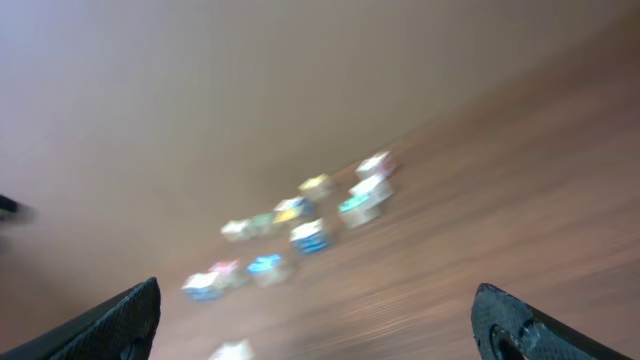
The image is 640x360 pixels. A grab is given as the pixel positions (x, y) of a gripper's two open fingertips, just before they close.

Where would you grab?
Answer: [[304, 257], [327, 224]]

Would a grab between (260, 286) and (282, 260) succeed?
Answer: Yes

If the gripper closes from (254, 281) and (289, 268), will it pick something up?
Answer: Yes

